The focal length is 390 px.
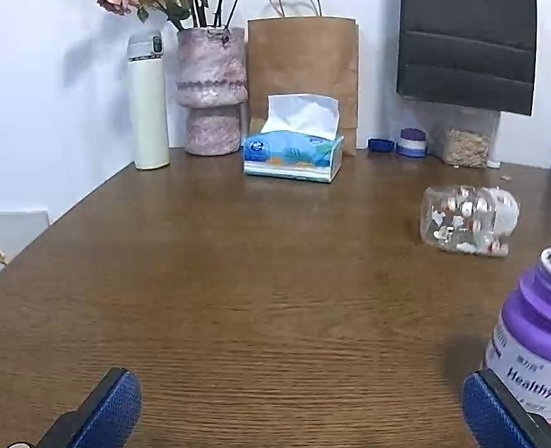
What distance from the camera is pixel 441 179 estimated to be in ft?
1.96

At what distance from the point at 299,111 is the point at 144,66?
0.26 meters

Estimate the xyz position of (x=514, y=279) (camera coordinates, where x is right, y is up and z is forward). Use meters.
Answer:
(0.225, -0.048, 0.314)

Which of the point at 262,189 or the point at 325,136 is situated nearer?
the point at 262,189

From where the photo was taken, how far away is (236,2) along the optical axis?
678 millimetres

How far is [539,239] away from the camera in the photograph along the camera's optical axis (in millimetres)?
394

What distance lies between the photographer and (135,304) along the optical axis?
11.23 inches

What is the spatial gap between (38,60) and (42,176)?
0.29 m

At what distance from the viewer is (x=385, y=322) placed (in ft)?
0.87

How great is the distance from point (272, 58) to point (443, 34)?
0.31 meters

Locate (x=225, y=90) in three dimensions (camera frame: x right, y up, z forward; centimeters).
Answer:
(-8.8, 23.4, 65.1)

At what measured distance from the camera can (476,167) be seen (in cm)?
68.1

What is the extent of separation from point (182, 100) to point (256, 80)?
145 mm

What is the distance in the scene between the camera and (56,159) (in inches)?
33.03

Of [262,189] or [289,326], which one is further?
[262,189]

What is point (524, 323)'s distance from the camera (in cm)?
14.8

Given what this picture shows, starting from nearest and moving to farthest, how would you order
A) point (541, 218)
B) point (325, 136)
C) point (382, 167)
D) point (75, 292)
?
point (75, 292), point (541, 218), point (325, 136), point (382, 167)

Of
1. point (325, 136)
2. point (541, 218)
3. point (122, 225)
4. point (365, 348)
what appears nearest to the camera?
point (365, 348)

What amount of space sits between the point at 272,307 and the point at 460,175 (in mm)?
496

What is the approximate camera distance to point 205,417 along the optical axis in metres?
0.19

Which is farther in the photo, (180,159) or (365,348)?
(180,159)

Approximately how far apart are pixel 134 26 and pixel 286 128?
43.2cm

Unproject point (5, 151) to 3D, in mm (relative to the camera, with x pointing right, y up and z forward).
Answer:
(-715, 208, 835)
